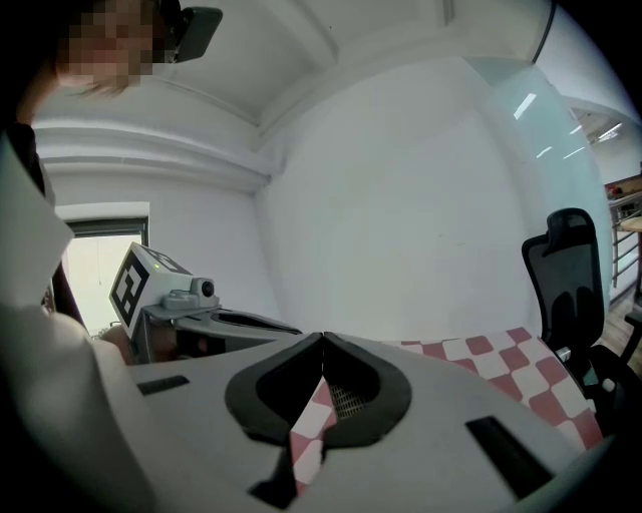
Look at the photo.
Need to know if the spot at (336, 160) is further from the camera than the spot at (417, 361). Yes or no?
Yes.

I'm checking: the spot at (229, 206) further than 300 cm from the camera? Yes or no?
No.

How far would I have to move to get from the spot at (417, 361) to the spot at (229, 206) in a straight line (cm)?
167.1 cm.

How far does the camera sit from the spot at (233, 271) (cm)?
124.2 cm.

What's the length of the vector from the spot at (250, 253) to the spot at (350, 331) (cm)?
117.2 cm.

